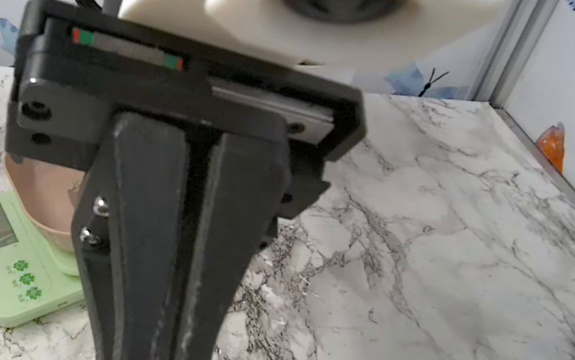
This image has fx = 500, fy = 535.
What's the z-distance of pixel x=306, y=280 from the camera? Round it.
43 cm
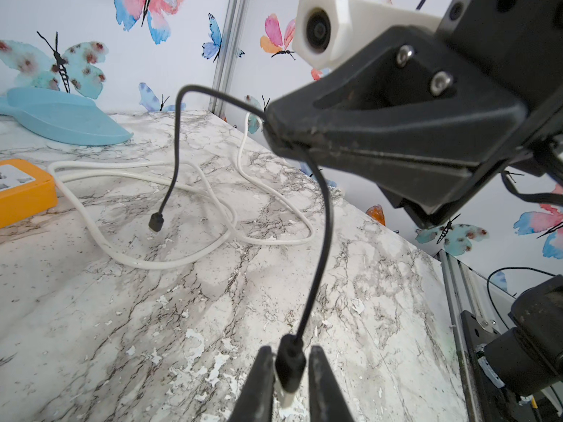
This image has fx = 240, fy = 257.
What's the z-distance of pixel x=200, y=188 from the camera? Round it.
41 cm
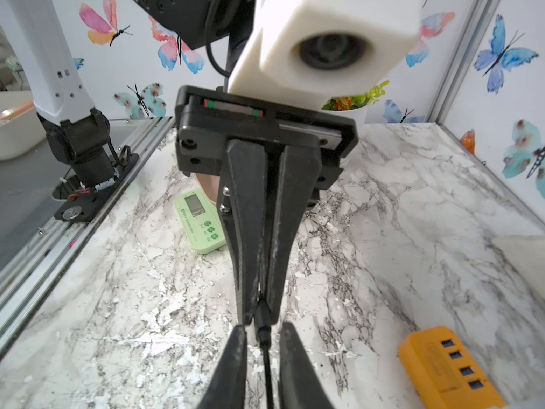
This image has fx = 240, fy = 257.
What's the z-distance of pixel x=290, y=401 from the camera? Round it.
7 cm
